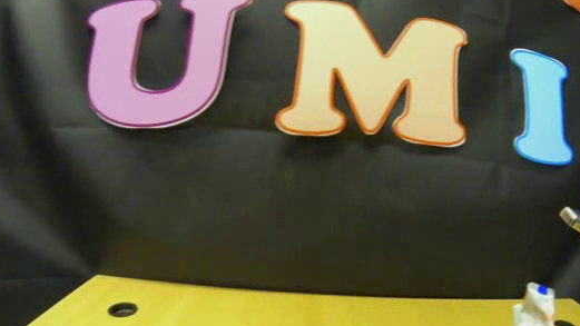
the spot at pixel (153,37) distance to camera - 56.0 centimeters
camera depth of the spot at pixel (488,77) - 60.6 centimeters
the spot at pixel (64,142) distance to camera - 55.3 centimeters
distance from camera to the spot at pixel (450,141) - 61.2 centimeters
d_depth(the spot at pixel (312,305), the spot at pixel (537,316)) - 29.6 centimeters
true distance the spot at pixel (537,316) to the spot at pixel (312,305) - 37.9 centimeters
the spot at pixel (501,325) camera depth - 49.6 centimeters
